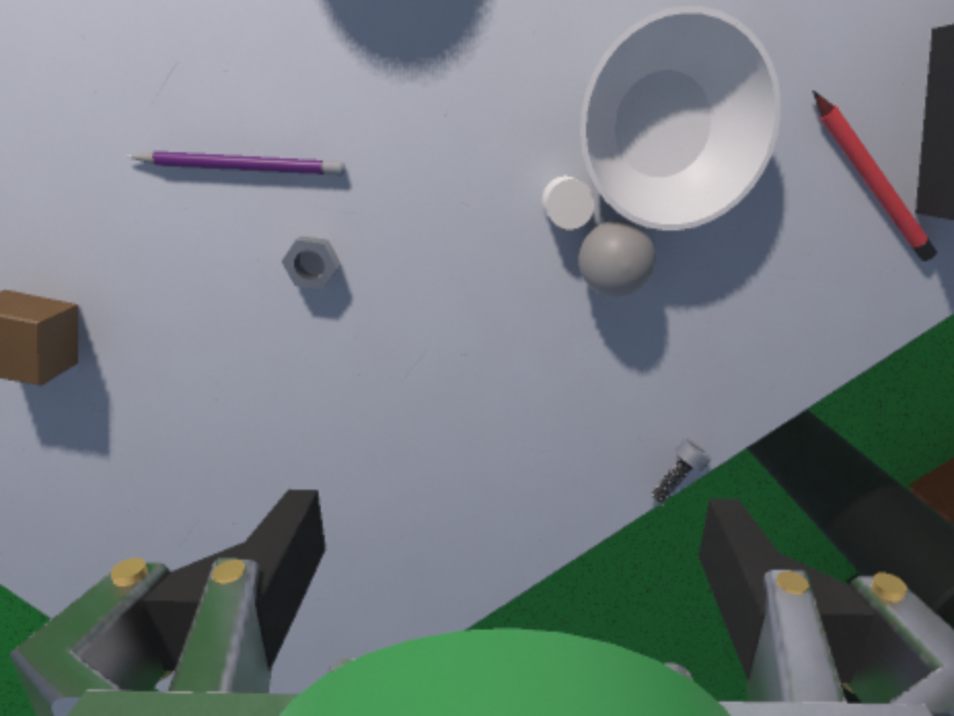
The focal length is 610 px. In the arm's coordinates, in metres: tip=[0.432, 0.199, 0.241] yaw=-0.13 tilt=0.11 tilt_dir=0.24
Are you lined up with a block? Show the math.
Block: pixel (35, 338)
Spot straight below the gripper: (476, 262)
Error right in the picture ~ -0.228 m
Error up in the picture ~ -0.034 m
Picture right, in the arm's axes = (cos(yaw), sin(yaw)) = (cos(-0.13), sin(-0.13)) = (0.992, -0.130)
Picture up, in the arm's axes = (-sin(yaw), cos(yaw)) = (0.130, 0.992)
Move = error right * picture right + error up * picture up = -0.228 * (0.992, -0.130) + (-0.034) * (0.130, 0.992) = (-0.231, -0.004) m
Goal = tip + move = (0.432, 0.199) + (-0.231, -0.004) = (0.201, 0.195) m
Distance to move = sqrt((-0.231)**2 + (-0.004)**2) = 0.231 m
Lined up (within 0.02 m)? 0.231 >= 0.02, so no
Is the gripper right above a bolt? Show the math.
Bolt: pixel (679, 470)
Spot straight below the gripper: (476, 262)
Error right in the picture ~ 0.136 m
Error up in the picture ~ -0.135 m
Picture right, in the arm's axes = (cos(yaw), sin(yaw)) = (cos(-0.13), sin(-0.13)) = (0.992, -0.130)
Picture up, in the arm's axes = (-sin(yaw), cos(yaw)) = (0.130, 0.992)
Move = error right * picture right + error up * picture up = 0.136 * (0.992, -0.130) + (-0.135) * (0.130, 0.992) = (0.117, -0.152) m
Goal = tip + move = (0.432, 0.199) + (0.117, -0.152) = (0.549, 0.047) m
Distance to move = sqrt(0.117**2 + (-0.152)**2) = 0.192 m
Lined up (within 0.02 m)? 0.192 >= 0.02, so no
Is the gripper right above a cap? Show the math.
Cap: pixel (568, 202)
Spot straight below the gripper: (476, 262)
Error right in the picture ~ 0.049 m
Error up in the picture ~ 0.038 m
Picture right, in the arm's axes = (cos(yaw), sin(yaw)) = (cos(-0.13), sin(-0.13)) = (0.992, -0.130)
Picture up, in the arm's axes = (-sin(yaw), cos(yaw)) = (0.130, 0.992)
Move = error right * picture right + error up * picture up = 0.049 * (0.992, -0.130) + 0.038 * (0.130, 0.992) = (0.054, 0.031) m
Goal = tip + move = (0.432, 0.199) + (0.054, 0.031) = (0.486, 0.230) m
Distance to move = sqrt(0.054**2 + 0.031**2) = 0.062 m
Lined up (within 0.02 m)? 0.062 >= 0.02, so no
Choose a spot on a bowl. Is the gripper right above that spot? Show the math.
Bowl: pixel (679, 118)
Spot straight below the gripper: (476, 262)
Error right in the picture ~ 0.110 m
Error up in the picture ~ 0.081 m
Picture right, in the arm's axes = (cos(yaw), sin(yaw)) = (cos(-0.13), sin(-0.13)) = (0.992, -0.130)
Picture up, in the arm's axes = (-sin(yaw), cos(yaw)) = (0.130, 0.992)
Move = error right * picture right + error up * picture up = 0.110 * (0.992, -0.130) + 0.081 * (0.130, 0.992) = (0.120, 0.066) m
Goal = tip + move = (0.432, 0.199) + (0.120, 0.066) = (0.552, 0.265) m
Distance to move = sqrt(0.120**2 + 0.066**2) = 0.137 m
Lined up (within 0.02 m)? 0.137 >= 0.02, so no
